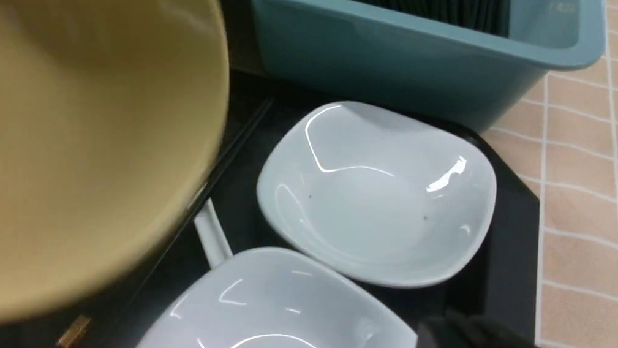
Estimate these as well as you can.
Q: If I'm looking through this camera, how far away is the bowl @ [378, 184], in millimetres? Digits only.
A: 373
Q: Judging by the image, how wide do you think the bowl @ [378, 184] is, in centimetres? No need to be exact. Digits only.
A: 14
